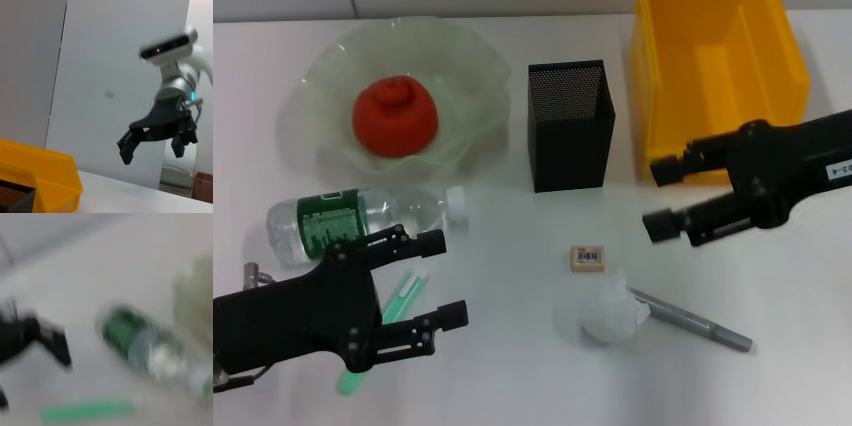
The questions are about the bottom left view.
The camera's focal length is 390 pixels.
Q: Can you estimate how long the green stick near (87, 411) is? Measure in mm. Answer in a sentence.
A: The longest visible dimension of the green stick near (87, 411) is 117 millimeters.
Q: Depth reading at the bottle near (151, 353)? Measure in mm. Answer in a sentence.
A: The distance from the camera to the bottle near (151, 353) comes out to 462 millimeters.
Q: What's the distance to the green stick near (87, 411) from the camera position? Measure in mm. Answer in a sentence.
A: From where the picture was taken, the green stick near (87, 411) is about 471 millimeters away.
Q: How distant is the green stick near (87, 411) from the bottle near (151, 353)? Measure in mm. Answer in a sentence.
A: The distance of the bottle near (151, 353) from the green stick near (87, 411) is about 104 millimeters.
